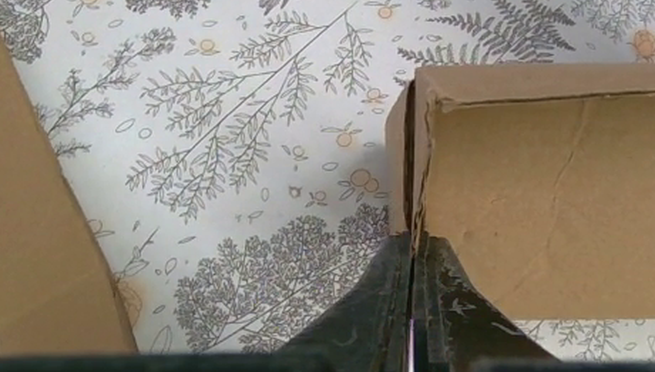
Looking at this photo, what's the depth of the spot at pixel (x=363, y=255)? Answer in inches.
The camera sees the spot at pixel (x=363, y=255) at a depth of 13.1 in.

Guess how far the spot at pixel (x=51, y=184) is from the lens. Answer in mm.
Measured from the camera, the spot at pixel (x=51, y=184) is 327 mm away.

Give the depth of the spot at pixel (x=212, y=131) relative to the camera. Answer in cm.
Measured from the camera, the spot at pixel (x=212, y=131) is 35.1 cm away.

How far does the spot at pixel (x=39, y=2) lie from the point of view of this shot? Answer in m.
Along the camera's viewing axis, the spot at pixel (x=39, y=2) is 0.372 m out.

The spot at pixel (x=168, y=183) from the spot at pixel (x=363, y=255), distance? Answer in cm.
The straight-line distance between the spot at pixel (x=168, y=183) and the spot at pixel (x=363, y=255) is 11.0 cm.

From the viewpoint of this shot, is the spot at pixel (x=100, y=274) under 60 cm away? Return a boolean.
true

